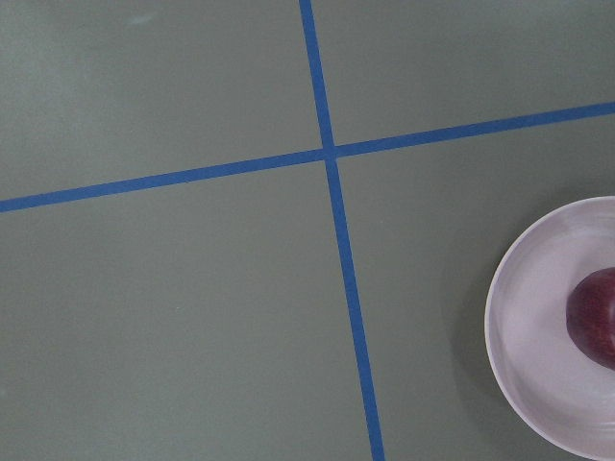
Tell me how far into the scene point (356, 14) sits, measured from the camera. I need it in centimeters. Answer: It's about 37.8 cm away.
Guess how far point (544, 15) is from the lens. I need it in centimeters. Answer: I'd say 37.4 cm.
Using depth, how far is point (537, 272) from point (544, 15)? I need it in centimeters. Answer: It's about 21.6 cm.
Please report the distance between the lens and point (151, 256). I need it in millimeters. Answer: Somewhere near 373 mm.
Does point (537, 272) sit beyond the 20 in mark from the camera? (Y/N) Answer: N.
